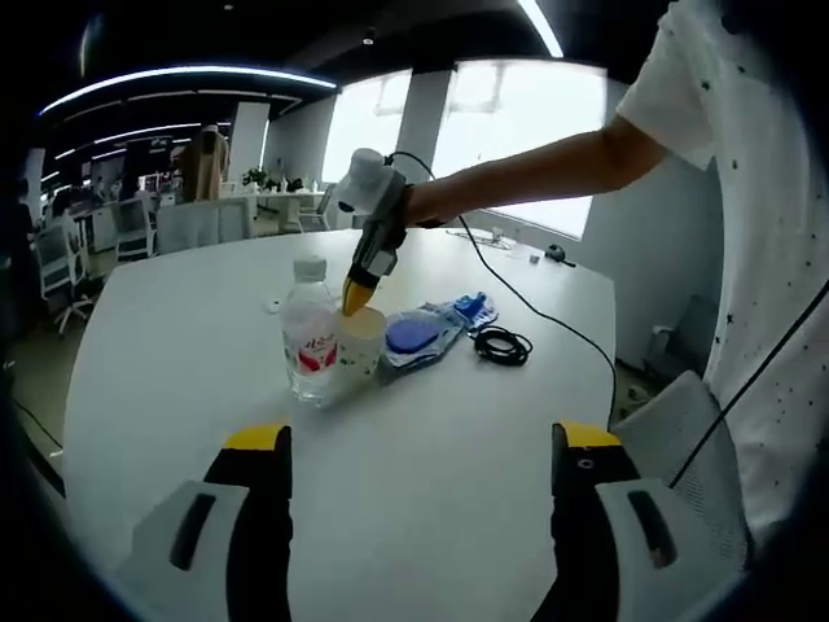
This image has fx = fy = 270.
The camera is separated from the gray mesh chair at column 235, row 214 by 902 millimetres.
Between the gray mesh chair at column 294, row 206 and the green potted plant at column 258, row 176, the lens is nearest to the green potted plant.
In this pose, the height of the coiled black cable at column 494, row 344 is 16 millimetres.
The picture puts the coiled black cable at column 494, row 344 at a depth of 514 millimetres.
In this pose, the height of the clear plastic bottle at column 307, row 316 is 171 millimetres.
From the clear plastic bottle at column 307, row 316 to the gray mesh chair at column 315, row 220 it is 3007 millimetres.
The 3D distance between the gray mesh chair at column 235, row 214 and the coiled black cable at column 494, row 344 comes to 1108 millimetres.
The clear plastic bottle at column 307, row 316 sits 243 millimetres from the camera.
